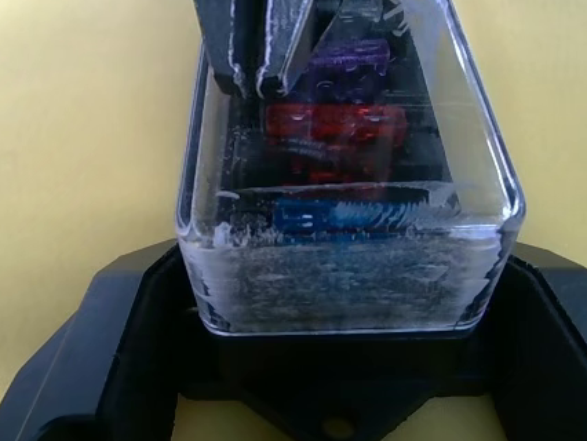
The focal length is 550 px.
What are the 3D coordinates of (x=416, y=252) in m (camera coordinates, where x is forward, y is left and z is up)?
(0.062, -0.014, -0.004)

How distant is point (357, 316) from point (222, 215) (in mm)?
23

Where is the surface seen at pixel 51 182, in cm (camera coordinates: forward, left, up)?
(12.7, 5.8, 0.9)

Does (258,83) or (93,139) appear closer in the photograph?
(258,83)

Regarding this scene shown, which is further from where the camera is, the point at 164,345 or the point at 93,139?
the point at 93,139

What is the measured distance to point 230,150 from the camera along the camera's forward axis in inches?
2.62

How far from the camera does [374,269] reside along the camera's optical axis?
6.4 centimetres

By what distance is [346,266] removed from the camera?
0.208ft

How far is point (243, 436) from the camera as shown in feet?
0.284

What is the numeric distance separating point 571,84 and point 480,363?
0.085 meters

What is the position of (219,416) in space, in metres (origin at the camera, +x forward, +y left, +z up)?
(0.087, 0.012, -0.031)

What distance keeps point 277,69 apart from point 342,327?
34 mm

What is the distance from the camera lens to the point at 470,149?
6.7 centimetres

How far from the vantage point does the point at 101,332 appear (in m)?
0.063

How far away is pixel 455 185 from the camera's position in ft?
0.204

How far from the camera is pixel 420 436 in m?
0.087

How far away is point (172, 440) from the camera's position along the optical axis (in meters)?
0.086

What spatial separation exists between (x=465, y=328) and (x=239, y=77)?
4.4 cm

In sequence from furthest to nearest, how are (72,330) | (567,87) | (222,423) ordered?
(567,87) > (222,423) > (72,330)

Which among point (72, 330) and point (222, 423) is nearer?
point (72, 330)

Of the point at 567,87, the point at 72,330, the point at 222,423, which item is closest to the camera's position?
the point at 72,330

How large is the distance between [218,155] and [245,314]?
2.0cm
